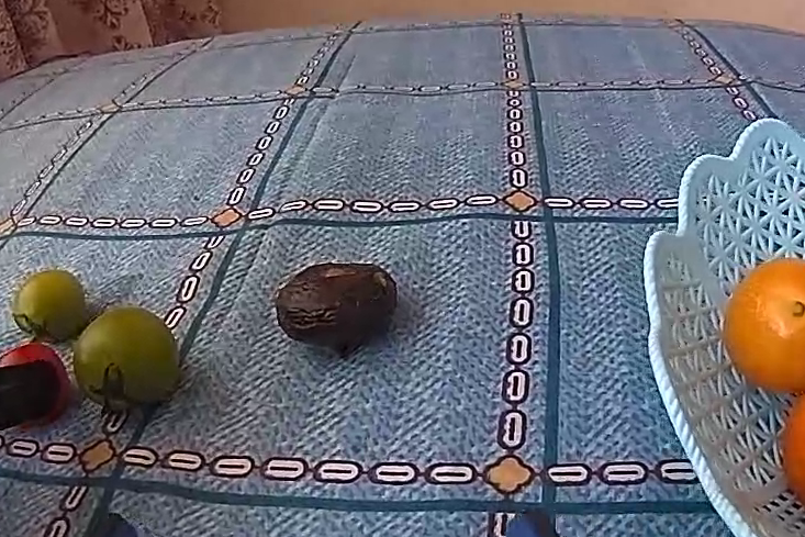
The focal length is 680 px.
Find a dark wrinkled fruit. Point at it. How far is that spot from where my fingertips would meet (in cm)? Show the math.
Where the fingertips would meet: at (326, 534), depth ~ 12.9 cm
Dark wrinkled fruit: at (337, 303), depth ~ 20.4 cm
Forward = object depth - fingertip depth = 20.4 - 12.9 = 7.5 cm
Right of the fingertips ~ 0.4 cm
Down from the fingertips ~ -5.0 cm
Total distance = sqrt(forward**2 + right**2 + down**2) = sqrt(7.5**2 + 0.4**2 + (-5.0)**2) = 9.0 cm
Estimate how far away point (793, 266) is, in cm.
13.9
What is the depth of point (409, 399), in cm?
20.4
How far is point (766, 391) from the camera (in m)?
0.147
